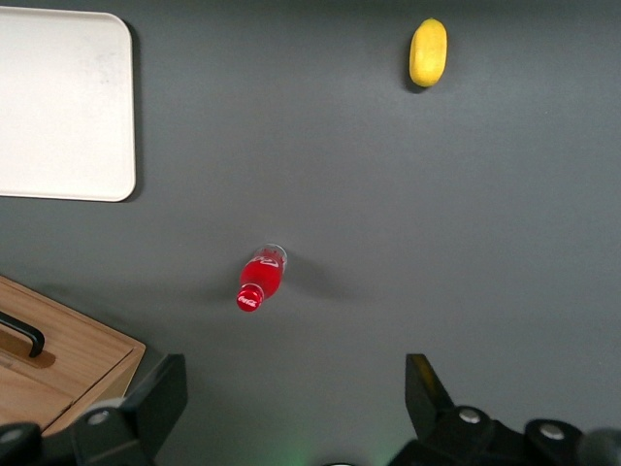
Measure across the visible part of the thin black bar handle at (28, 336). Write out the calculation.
Physical size ≈ 6.7 cm
Endpoints: (10, 315), (41, 351)
Apparent size = √((41 − 10)² + (351 − 315)²) = 48 px
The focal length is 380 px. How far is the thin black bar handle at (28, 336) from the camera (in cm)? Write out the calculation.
Depth = focal length × physical size ÷ apparent size = 380 × 6.7 ÷ 48 = 53.0 cm
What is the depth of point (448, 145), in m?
0.568
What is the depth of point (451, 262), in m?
0.602
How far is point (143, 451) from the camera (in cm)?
9.6
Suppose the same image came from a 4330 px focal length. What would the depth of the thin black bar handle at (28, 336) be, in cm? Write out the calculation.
Depth = focal length × physical size ÷ apparent size = 4330 × 6.7 ÷ 48 = 604.4 cm
